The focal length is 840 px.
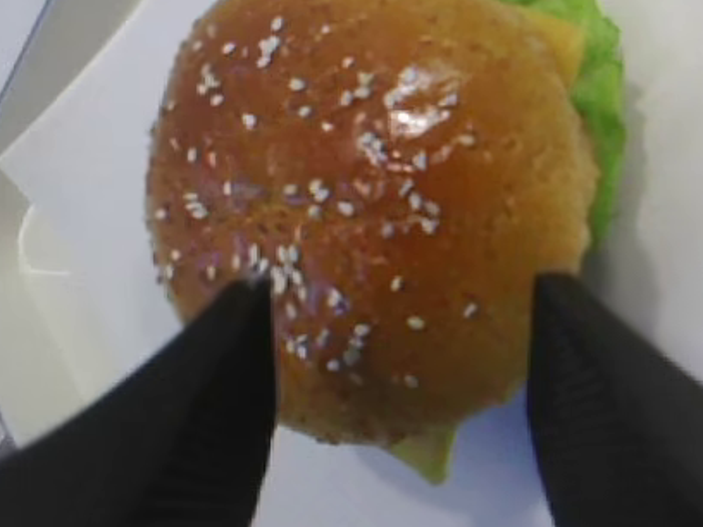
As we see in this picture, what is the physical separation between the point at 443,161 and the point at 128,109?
0.185 meters

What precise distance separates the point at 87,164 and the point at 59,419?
0.086 metres

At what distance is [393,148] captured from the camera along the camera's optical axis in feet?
0.419

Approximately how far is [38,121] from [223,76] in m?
0.177

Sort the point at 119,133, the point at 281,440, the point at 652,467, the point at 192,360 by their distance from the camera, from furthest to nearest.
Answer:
the point at 119,133 > the point at 281,440 > the point at 192,360 > the point at 652,467

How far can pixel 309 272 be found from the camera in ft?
0.435

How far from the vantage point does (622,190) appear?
18.1cm

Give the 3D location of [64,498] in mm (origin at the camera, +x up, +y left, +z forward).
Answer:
(-18, 22, 70)

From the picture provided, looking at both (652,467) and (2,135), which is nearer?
(652,467)

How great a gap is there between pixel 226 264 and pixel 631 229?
9.0 cm

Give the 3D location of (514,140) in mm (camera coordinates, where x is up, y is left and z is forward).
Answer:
(19, -26, 131)

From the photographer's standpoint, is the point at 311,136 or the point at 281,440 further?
the point at 281,440

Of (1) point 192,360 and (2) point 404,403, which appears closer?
(1) point 192,360

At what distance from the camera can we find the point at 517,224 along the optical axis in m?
0.132

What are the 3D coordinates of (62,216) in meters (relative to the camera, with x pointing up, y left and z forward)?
(0.018, 0.104, 0.311)

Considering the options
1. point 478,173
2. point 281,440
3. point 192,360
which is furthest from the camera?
point 281,440

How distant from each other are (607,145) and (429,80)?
4.5cm

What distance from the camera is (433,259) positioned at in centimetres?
12.9

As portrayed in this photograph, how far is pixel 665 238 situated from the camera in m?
0.176

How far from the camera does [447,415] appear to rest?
0.142m

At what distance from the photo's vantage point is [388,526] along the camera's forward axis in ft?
0.757

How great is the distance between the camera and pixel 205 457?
0.091m
